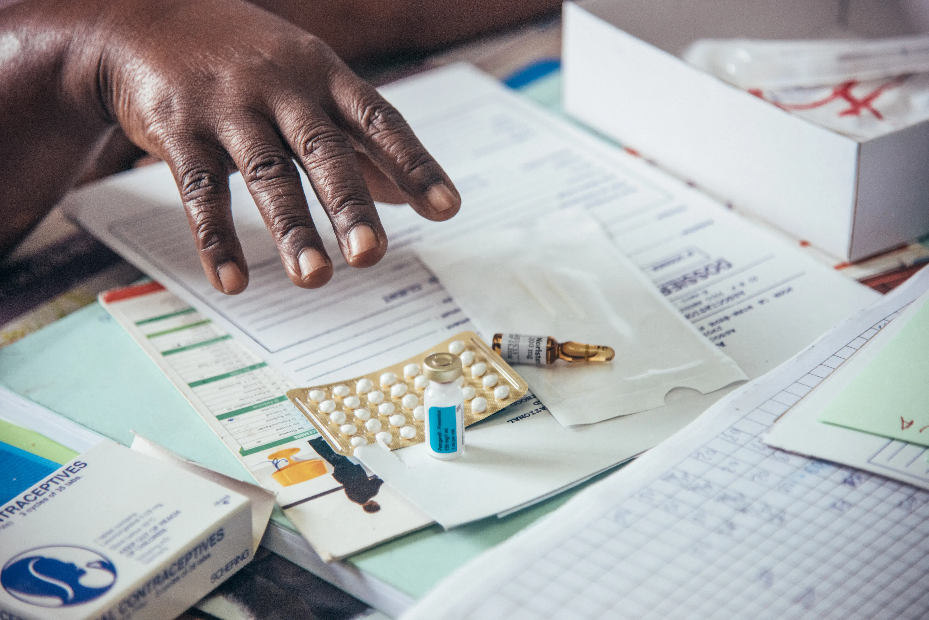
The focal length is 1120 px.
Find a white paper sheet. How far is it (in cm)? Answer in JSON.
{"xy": [423, 316], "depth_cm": 47.0}
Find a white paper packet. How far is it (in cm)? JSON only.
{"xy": [578, 309], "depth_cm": 46.4}
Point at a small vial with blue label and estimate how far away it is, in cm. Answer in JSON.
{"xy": [444, 406], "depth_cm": 38.6}
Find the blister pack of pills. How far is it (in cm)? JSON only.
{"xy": [402, 397], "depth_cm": 42.0}
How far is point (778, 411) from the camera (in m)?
0.397
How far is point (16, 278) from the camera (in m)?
0.524
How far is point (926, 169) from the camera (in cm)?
47.5
